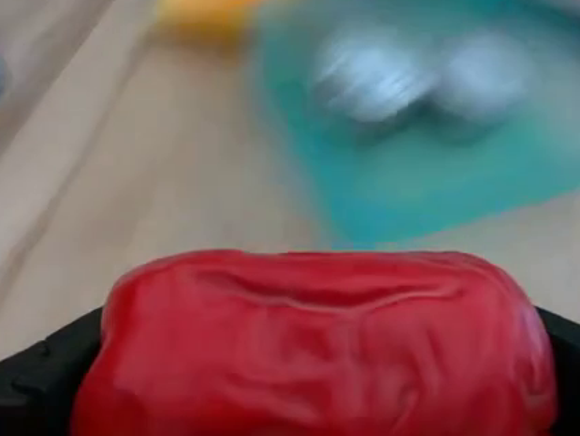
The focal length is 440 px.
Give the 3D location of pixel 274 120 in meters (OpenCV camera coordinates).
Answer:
(-0.011, -0.068, 0.315)

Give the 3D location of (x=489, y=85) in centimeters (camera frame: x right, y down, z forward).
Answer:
(14.0, -9.4, 32.2)

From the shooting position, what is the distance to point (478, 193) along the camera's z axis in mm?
319

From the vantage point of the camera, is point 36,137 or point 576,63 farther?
point 576,63

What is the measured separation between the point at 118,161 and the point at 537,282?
10.88 inches

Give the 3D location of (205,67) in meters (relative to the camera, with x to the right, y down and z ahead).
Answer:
(-0.063, -0.111, 0.328)

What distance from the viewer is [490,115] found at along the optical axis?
35.1 cm

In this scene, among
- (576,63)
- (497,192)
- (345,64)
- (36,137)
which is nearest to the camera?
(36,137)

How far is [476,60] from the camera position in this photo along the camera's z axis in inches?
13.01

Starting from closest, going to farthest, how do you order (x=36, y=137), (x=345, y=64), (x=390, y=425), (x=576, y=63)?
(x=390, y=425) → (x=36, y=137) → (x=345, y=64) → (x=576, y=63)

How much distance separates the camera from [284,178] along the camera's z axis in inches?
11.43

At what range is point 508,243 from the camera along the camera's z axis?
0.989 ft

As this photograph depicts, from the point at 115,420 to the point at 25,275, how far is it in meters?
0.198

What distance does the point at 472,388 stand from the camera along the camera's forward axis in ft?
0.216

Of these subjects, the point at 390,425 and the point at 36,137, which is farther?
the point at 36,137

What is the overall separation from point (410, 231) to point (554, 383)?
0.219m

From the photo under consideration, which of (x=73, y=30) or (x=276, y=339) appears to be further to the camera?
(x=73, y=30)

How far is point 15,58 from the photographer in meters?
0.295

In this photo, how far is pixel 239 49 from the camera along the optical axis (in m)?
0.345

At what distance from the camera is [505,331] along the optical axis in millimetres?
71

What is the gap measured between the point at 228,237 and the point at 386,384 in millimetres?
202

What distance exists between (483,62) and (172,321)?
1.095 ft

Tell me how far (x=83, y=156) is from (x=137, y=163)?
0.032 metres
